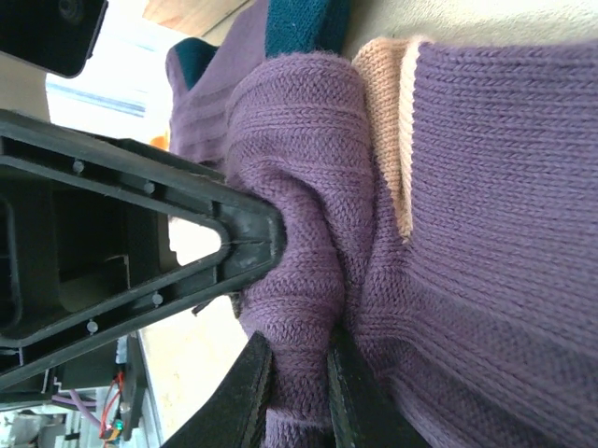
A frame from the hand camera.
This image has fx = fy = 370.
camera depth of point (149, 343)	35.3 cm
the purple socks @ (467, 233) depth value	7.0 cm
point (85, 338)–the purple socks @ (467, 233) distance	9.6 cm
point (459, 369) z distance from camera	7.1 cm
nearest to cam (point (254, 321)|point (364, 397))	Point (364, 397)
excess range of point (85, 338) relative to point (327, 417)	2.1 cm
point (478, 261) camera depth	6.9 cm
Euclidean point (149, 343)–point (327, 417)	32.5 cm
